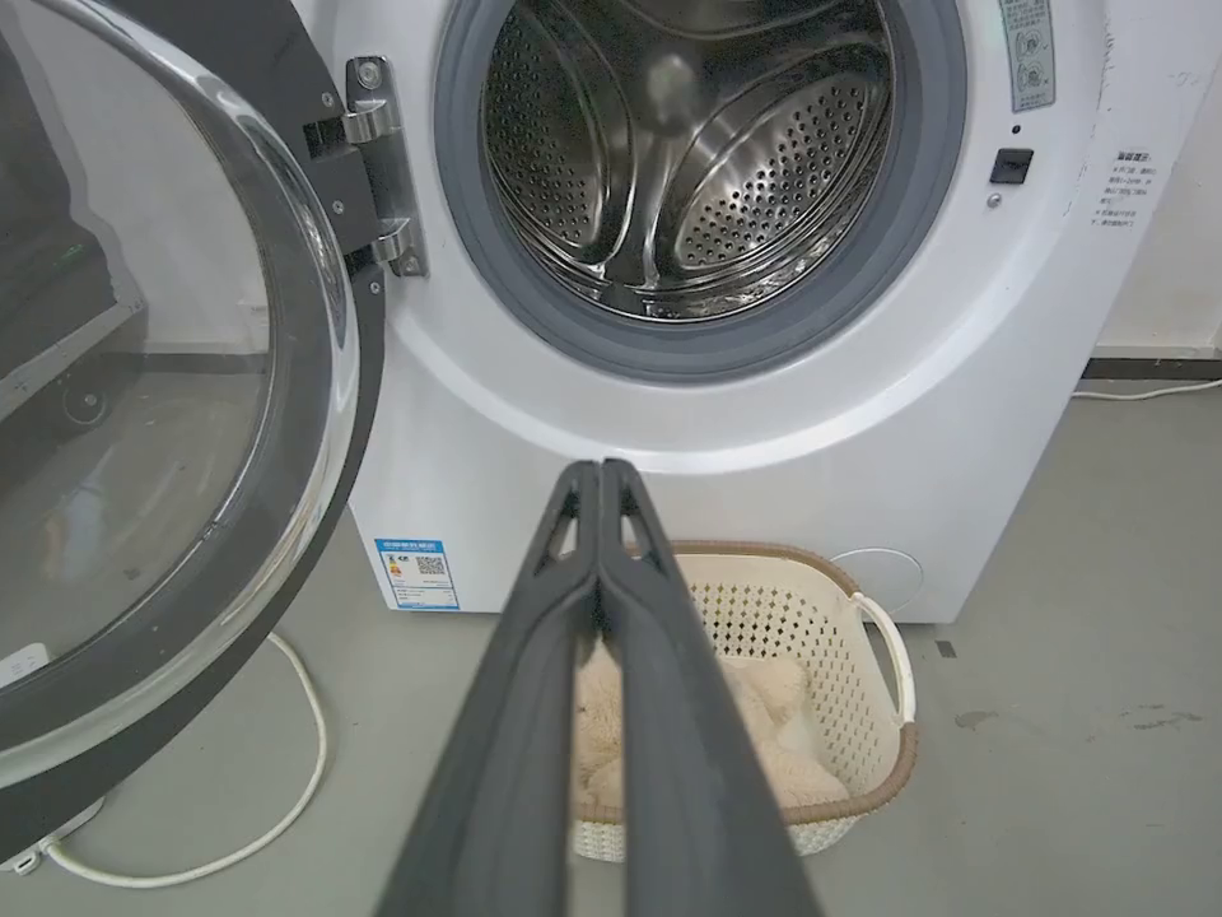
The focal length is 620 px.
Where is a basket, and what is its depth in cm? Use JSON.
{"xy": [782, 603], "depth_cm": 59.9}
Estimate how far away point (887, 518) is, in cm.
56.2
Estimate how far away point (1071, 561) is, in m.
0.759
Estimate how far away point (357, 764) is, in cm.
57.9
